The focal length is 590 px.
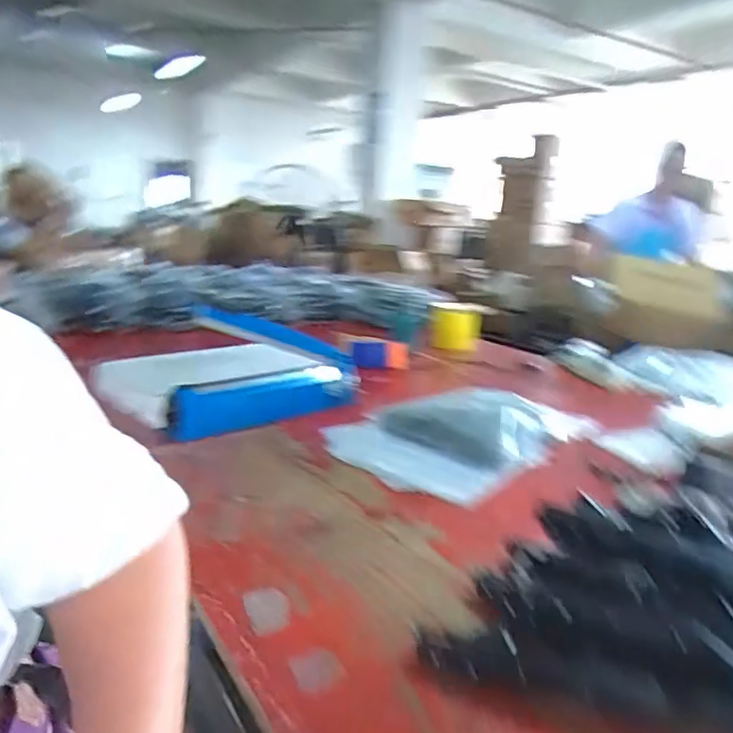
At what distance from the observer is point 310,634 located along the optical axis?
0.57 meters

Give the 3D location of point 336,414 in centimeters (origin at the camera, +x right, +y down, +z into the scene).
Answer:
(-6.0, 9.6, 118.6)

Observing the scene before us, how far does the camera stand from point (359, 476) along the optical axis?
904mm

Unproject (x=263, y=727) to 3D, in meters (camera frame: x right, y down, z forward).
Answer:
(-0.080, 0.282, 0.463)

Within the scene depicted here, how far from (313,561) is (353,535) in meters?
0.07

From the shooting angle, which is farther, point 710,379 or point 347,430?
point 710,379

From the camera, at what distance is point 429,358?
5.571 feet

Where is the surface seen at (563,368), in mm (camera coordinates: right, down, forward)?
(532, 6, 1605)

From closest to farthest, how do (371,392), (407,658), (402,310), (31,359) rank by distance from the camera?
(31,359), (407,658), (371,392), (402,310)

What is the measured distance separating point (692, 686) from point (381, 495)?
449mm

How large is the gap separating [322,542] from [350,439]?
337mm

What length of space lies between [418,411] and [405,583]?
1.639 feet

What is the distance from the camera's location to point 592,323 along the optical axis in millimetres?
2603

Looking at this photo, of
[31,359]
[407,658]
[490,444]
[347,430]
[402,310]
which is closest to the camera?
[31,359]

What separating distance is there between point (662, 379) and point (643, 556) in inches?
42.62

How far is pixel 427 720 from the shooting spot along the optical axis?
1.553 feet

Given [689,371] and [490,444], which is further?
[689,371]

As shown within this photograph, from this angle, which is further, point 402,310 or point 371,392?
point 402,310

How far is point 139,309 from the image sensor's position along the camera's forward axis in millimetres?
1856

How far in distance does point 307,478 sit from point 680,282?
1983 mm

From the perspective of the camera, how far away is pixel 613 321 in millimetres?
2533

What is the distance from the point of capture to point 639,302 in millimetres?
2357

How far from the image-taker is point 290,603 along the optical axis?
60.8 cm
